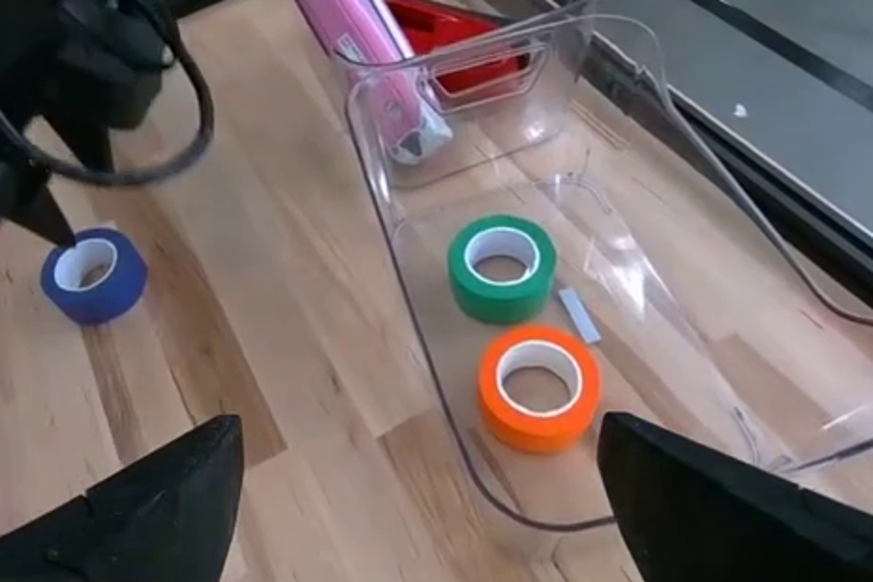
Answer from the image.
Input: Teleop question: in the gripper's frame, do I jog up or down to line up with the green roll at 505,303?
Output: Move down.
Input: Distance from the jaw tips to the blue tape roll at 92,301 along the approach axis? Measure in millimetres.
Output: Roughly 265 mm ahead of the tips.
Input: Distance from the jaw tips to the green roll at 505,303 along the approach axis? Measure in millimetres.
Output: Roughly 228 mm ahead of the tips.
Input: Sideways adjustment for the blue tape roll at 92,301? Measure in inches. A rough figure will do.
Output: Looks like 7 in left.
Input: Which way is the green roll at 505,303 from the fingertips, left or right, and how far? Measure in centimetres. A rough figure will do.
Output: Estimate: 6 cm right.
